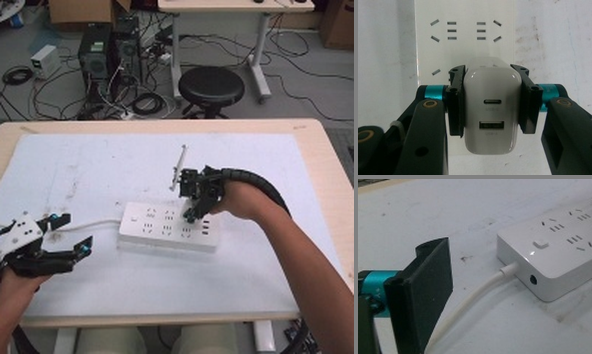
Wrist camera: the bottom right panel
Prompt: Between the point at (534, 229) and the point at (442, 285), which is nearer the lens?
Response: point at (442, 285)

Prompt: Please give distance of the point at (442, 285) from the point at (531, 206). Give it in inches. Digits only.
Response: 10.8

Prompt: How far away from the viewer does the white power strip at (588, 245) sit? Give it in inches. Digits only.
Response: 8.5

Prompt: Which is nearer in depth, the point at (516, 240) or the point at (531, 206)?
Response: point at (516, 240)

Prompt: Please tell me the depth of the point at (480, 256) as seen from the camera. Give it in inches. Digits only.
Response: 10.3

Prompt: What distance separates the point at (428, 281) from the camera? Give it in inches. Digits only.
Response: 3.4

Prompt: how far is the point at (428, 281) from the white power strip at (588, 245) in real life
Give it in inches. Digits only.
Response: 7.1

